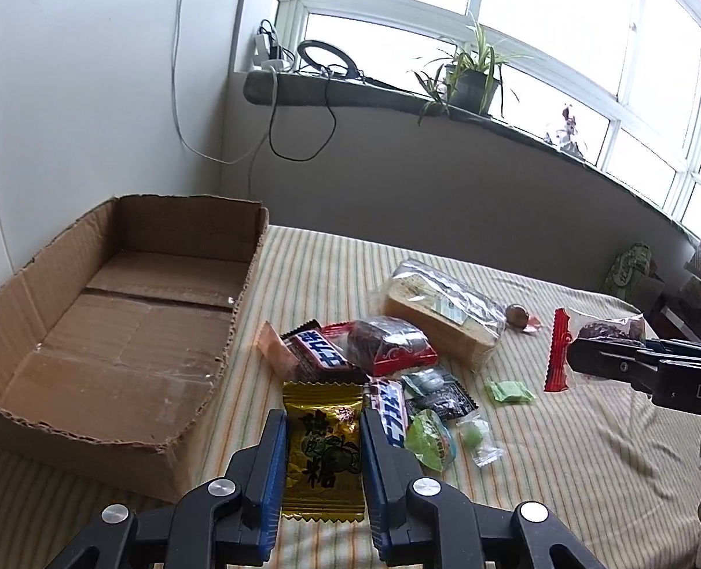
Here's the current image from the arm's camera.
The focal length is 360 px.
Can you see whether the striped tablecloth near (x=561, y=465) or point (x=519, y=341) is farther from the camera? Reply in plain English. Given the striped tablecloth near (x=561, y=465) and point (x=519, y=341), the farther one from the lens is point (x=519, y=341).
Can you see whether the plant near (x=469, y=83) or the red-wrapped cake near (x=388, y=343) is farther from the camera? Reply in plain English. Given the plant near (x=469, y=83) and the red-wrapped cake near (x=388, y=343), the farther one from the lens is the plant.
Can you see whether the green candy near (x=508, y=392) or the open cardboard box near (x=110, y=337) is farther from the camera? Reply in plain English. Given the green candy near (x=508, y=392) and the open cardboard box near (x=110, y=337), the farther one from the lens is the green candy.
Can you see whether the gold candy packet near (x=325, y=453) or the bagged loaf near (x=440, y=314) is farther from the camera? Reply in plain English. Given the gold candy packet near (x=325, y=453) and the bagged loaf near (x=440, y=314), the farther one from the lens is the bagged loaf.
Can you see whether point (x=334, y=443) or the green round snack near (x=428, y=444) is farther from the camera? Reply in plain English. Given point (x=334, y=443) and the green round snack near (x=428, y=444), the farther one from the lens is the green round snack near (x=428, y=444).
Can you see whether point (x=395, y=382) or point (x=404, y=165) is farther from the camera? Reply in plain English. Given point (x=395, y=382) and point (x=404, y=165), the farther one from the lens is point (x=404, y=165).
Looking at this photo, what's the depth of point (x=441, y=476)? (Unit: centimetres) Reply in plain English. Along the camera's viewing axis, point (x=441, y=476) is 18.7cm out.
